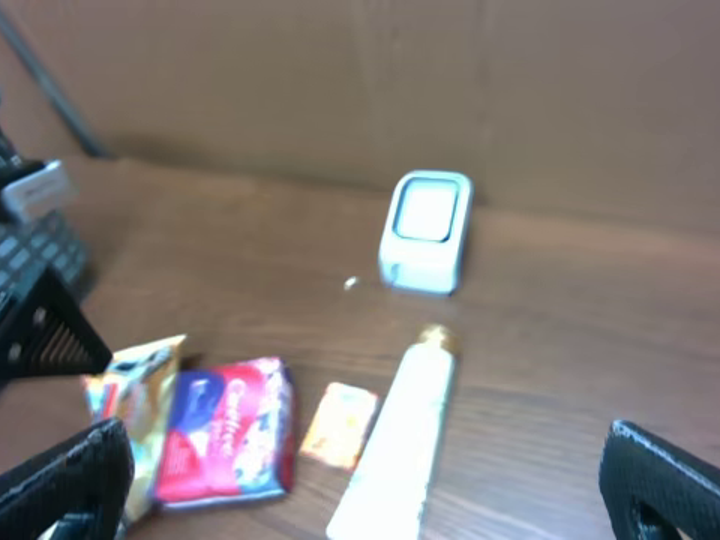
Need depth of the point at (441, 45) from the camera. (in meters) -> Depth: 0.531 m.
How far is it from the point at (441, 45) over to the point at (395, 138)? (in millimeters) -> Roughly 149 mm in a straight line.
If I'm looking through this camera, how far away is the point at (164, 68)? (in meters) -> Looks like 0.735 m.
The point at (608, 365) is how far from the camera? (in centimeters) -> Roughly 48.6 cm.
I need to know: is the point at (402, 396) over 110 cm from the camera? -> No.
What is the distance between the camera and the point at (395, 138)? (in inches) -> Somewhere near 25.8 in.
